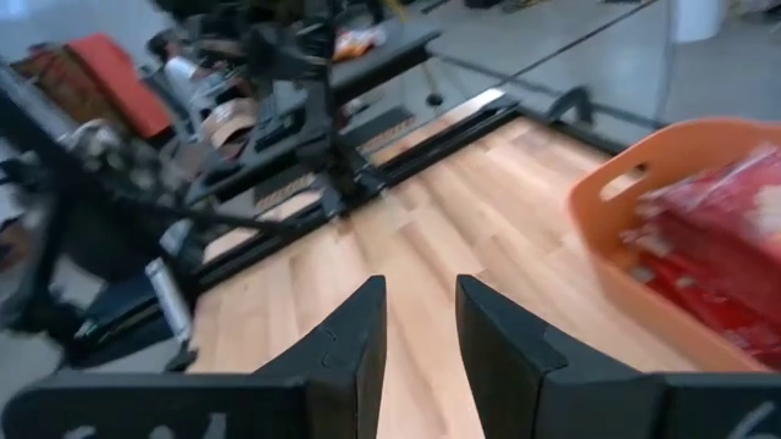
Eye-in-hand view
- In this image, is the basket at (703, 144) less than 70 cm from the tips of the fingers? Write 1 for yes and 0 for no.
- 1
